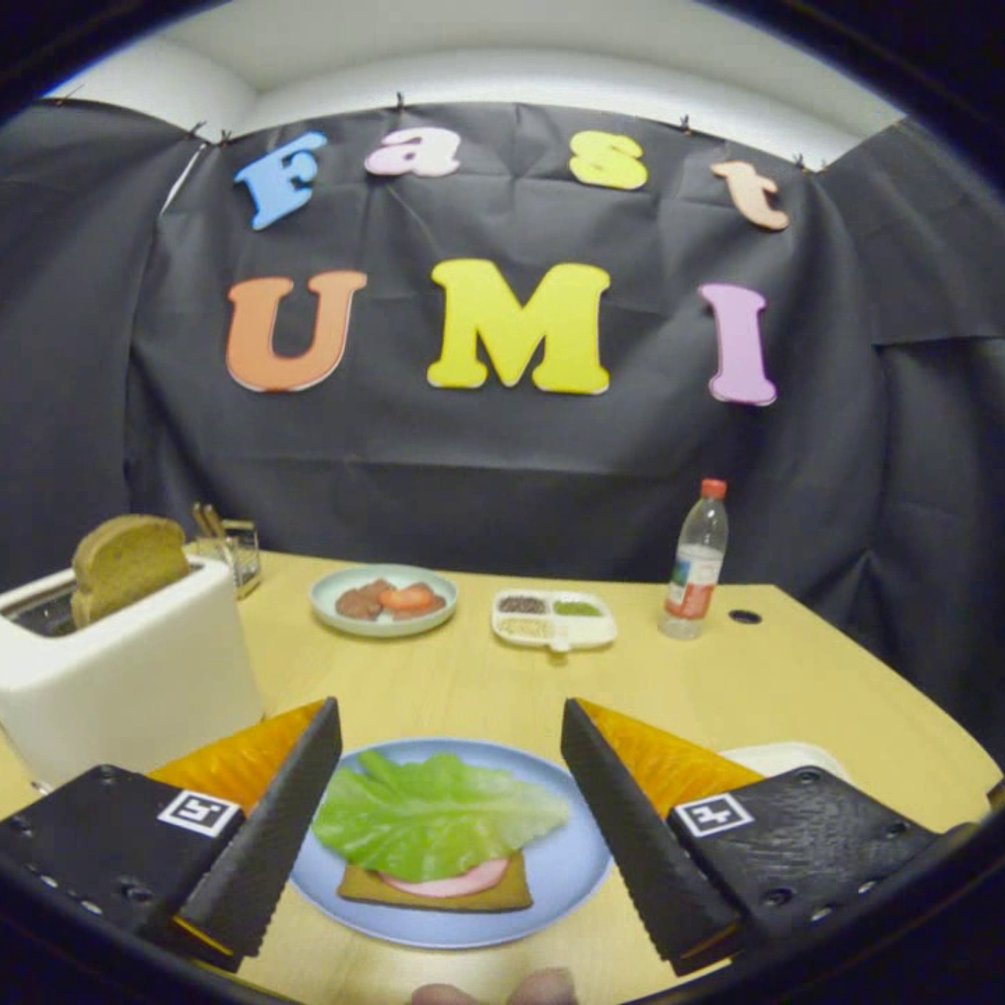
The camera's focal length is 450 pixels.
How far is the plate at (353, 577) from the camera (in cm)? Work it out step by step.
Actual size: about 21.4 cm
Opposite edges: (310, 600), (457, 600)
Size in the image = 457 - 310 = 147 px
Distance from the camera = focal length * actual size / size in the image = 450 * 21.4 / 147 = 65.5 cm
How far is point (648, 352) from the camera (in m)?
0.828
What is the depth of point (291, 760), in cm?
9.2
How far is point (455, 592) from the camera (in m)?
0.641
